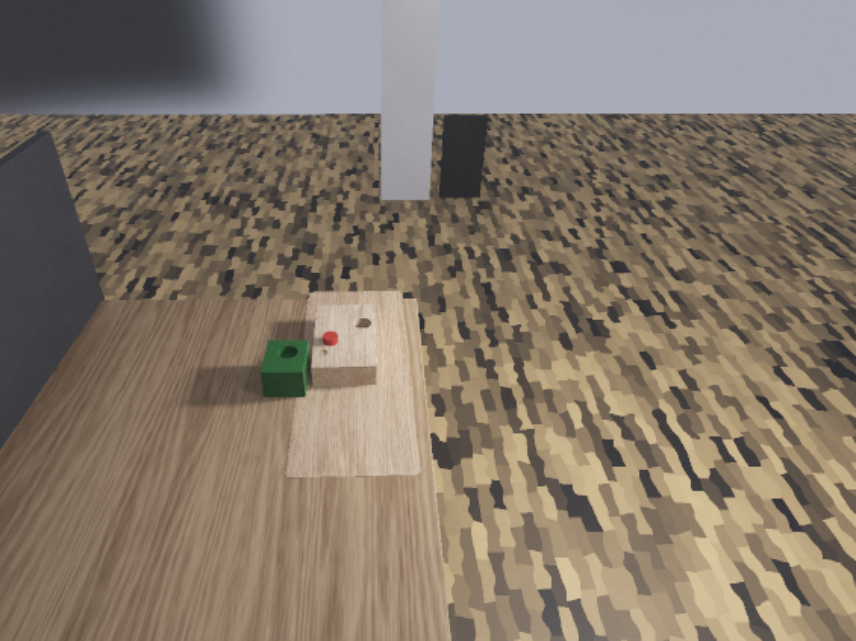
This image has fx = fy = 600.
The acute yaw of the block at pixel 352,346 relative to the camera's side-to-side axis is 84 deg.
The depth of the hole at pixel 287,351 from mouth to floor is 1.6 centimetres.
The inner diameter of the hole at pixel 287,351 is 3.8 centimetres.
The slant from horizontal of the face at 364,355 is 0 deg.
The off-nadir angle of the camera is 56 deg.
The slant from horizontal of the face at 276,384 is 90 deg.
